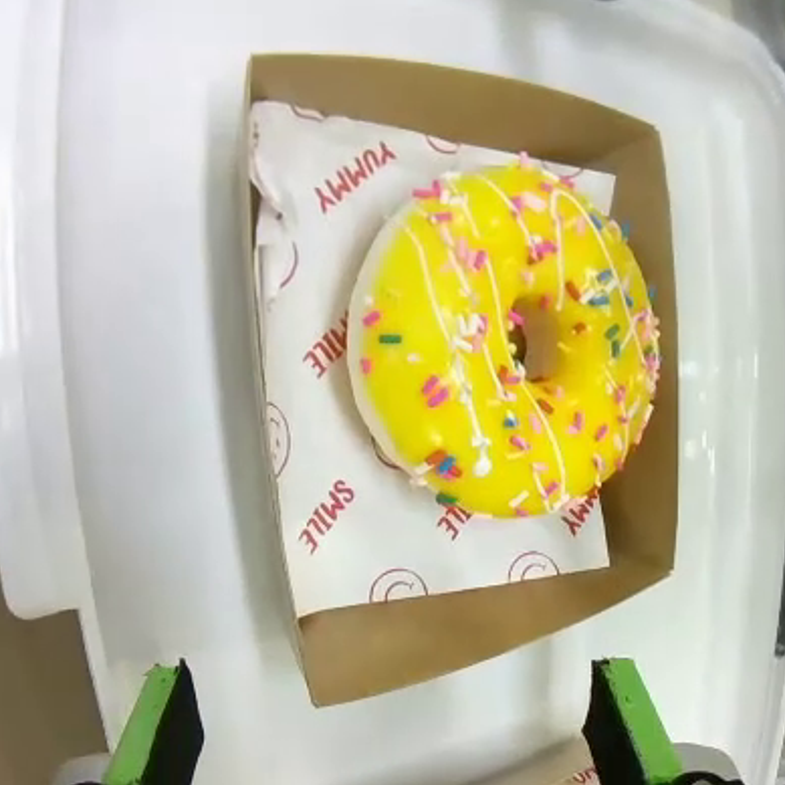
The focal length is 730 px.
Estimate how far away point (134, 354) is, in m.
0.159
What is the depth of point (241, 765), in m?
0.184
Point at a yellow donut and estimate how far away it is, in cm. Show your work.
Pixel: (495, 253)
Endpoints: (429, 188), (572, 496)
Apparent size = sqrt((572 - 429)^2 + (496 - 188)^2) = 340 px
True size: about 8.6 cm
Distance = focal length * true size / apparent size = 730 * 8.6 / 340 = 18.5 cm
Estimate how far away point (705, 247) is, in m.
0.275
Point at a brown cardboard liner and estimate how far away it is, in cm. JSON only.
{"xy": [362, 650], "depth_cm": 17.6}
